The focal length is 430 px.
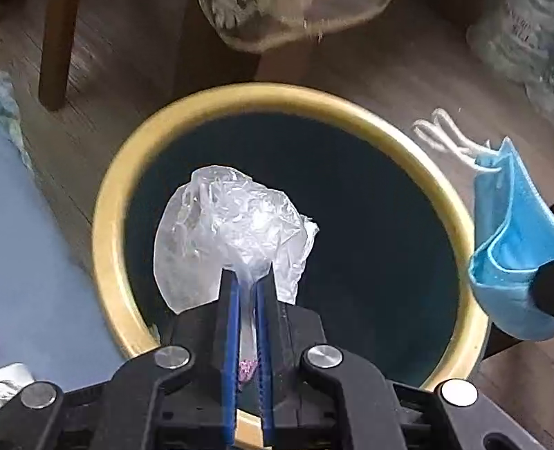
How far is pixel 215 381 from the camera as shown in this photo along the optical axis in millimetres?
77

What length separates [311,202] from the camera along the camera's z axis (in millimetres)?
392

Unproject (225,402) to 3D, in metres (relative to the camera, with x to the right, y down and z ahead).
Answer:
(-0.009, 0.033, 0.073)

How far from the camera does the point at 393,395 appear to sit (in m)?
0.075

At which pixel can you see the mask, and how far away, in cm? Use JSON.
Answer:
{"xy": [513, 240], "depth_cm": 14.2}

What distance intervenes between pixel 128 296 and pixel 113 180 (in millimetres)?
72

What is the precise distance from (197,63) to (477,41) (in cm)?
108.7

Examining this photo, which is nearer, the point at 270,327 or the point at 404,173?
the point at 270,327

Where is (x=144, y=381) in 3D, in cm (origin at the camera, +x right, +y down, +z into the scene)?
(-2.4, 3.0, 7.2)

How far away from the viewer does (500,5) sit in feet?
3.311

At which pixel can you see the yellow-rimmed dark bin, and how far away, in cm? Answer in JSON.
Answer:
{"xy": [115, 219], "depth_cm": 22.2}

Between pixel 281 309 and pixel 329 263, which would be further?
pixel 329 263

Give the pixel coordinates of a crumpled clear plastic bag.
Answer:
[233,233]

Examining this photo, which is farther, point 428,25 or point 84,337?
point 428,25

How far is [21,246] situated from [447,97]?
0.956 meters

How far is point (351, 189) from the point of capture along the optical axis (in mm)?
367

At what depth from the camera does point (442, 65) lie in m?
1.015

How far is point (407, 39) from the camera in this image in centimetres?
103.2

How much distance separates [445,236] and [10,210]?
30.5 cm

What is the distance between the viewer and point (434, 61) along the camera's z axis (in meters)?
1.006
